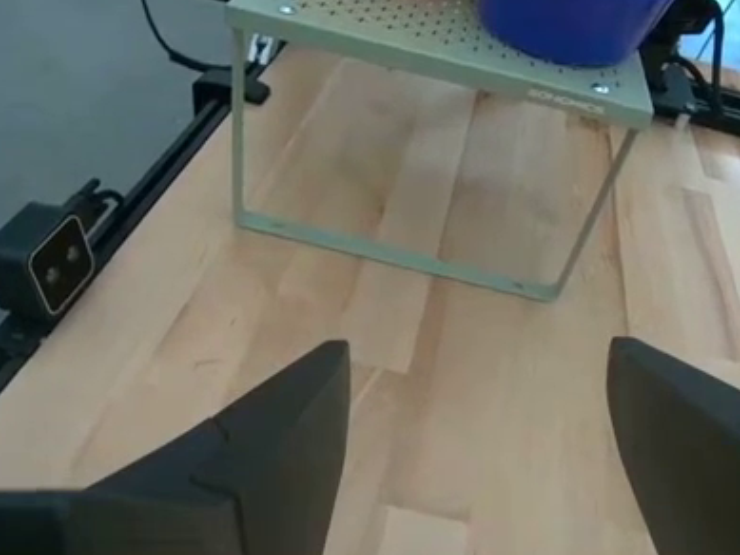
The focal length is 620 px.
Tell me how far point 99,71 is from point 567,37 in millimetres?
2172

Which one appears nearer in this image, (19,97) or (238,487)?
(238,487)

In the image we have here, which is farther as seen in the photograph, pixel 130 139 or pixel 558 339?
pixel 130 139

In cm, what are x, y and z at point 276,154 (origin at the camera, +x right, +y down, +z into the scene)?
(-7.3, -9.8, 49.9)

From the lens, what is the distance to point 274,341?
0.372 meters

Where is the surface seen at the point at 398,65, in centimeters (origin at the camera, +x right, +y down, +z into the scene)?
(1.6, -11.3, 32.7)

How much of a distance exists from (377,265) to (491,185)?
14.3 centimetres

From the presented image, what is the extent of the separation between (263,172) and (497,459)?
0.277m

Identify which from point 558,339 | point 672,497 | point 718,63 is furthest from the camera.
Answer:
point 718,63

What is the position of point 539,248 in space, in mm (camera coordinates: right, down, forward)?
(129, -23, 460)

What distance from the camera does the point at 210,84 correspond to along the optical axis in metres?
0.553

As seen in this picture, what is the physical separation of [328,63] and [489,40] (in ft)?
0.991

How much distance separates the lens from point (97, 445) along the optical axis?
1.036 ft

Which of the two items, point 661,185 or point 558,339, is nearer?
point 558,339

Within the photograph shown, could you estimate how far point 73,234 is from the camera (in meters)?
0.354

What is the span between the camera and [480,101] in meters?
0.603

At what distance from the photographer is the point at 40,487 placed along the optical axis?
0.293 meters

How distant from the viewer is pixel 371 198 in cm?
47.6

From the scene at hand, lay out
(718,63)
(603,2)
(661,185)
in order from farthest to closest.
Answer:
(718,63), (661,185), (603,2)

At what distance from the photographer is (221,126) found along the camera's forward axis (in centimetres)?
51.7

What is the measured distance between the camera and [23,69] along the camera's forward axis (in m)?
2.101

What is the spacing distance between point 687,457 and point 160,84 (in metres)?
2.282

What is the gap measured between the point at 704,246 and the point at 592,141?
6.04 inches
